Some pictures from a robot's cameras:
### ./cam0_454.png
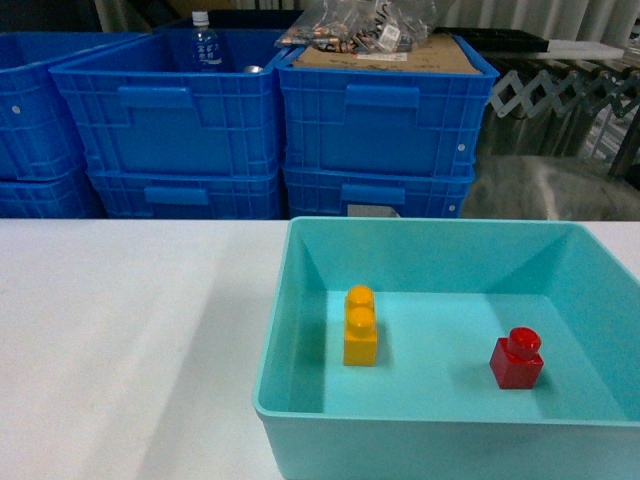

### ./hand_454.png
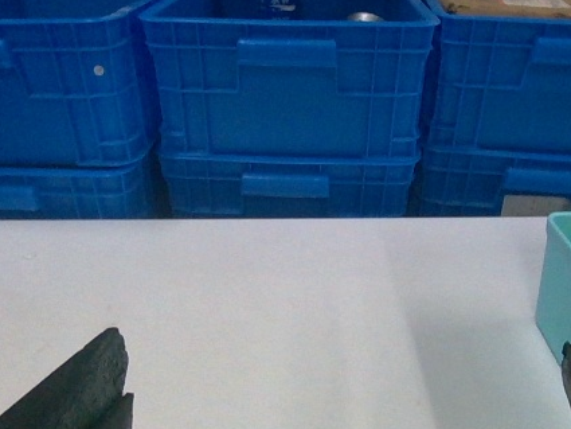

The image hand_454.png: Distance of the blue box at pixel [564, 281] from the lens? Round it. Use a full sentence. From the lens, the blue box at pixel [564, 281] is about 39 centimetres away.
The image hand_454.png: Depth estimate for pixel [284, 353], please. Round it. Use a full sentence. The camera is separated from pixel [284, 353] by 44 centimetres.
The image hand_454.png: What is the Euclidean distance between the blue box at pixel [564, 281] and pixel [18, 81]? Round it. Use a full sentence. Measured point to point, the blue box at pixel [564, 281] and pixel [18, 81] are 54 centimetres apart.
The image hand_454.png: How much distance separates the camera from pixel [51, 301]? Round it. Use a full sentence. Judging by eye, pixel [51, 301] is 50 centimetres from the camera.
